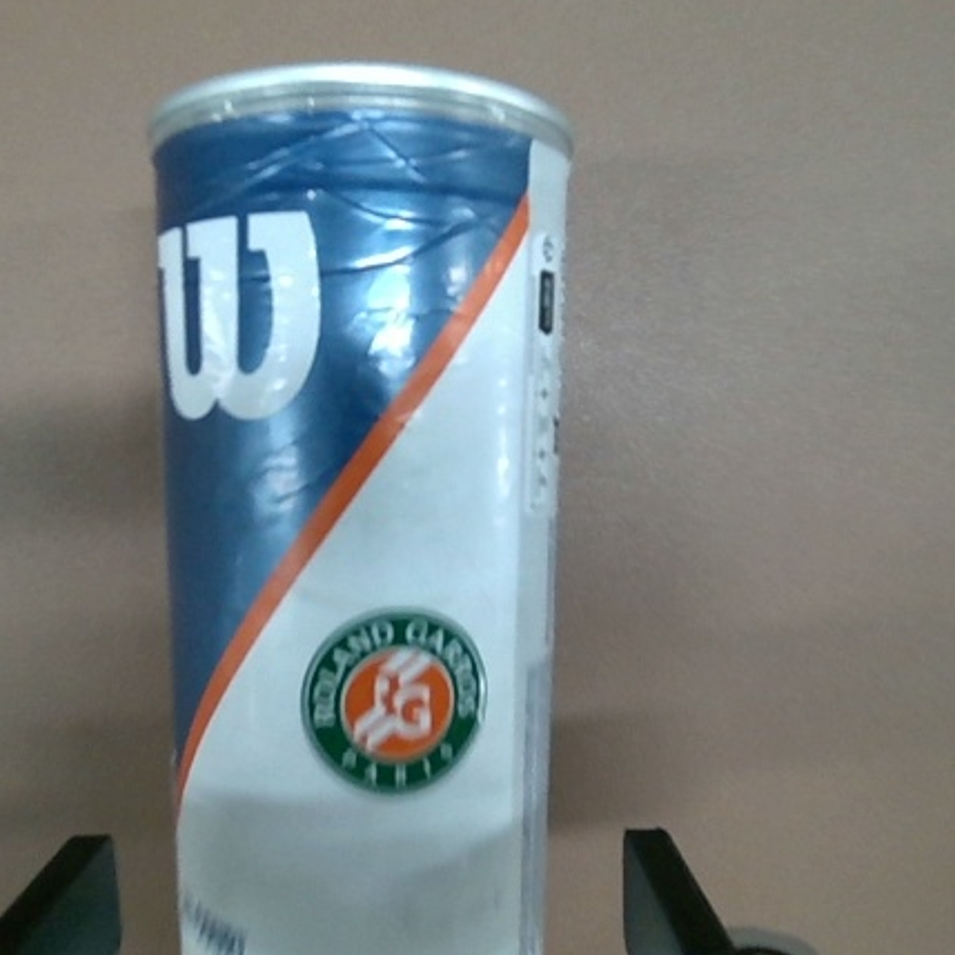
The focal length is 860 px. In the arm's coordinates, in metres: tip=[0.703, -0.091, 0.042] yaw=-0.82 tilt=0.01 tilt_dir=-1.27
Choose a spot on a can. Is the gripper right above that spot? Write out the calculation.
Can: at (361, 234)
Going straight down, the gripper lands at: (371, 846)
Offset right in the picture ≈ 0.002 m
Offset up in the picture ≈ 0.106 m
Picture right, in the arm's axes = (cos(yaw), sin(yaw)) = (cos(-0.82), sin(-0.82)) = (0.682, -0.731)
Picture up, in the arm's axes = (-sin(yaw), cos(yaw)) = (0.731, 0.682)
Move = offset right × picture right + offset up × picture up = 0.002 × (0.682, -0.731) + 0.106 × (0.731, 0.682) = (0.079, 0.071) m
Target = tip + move = (0.703, -0.091) + (0.079, 0.071) = (0.782, -0.020) m
Length of the move = √(0.079² + 0.071²) = 0.106 m
Lined up (within 0.02 m)? 0.106 ≥ 0.02, so no
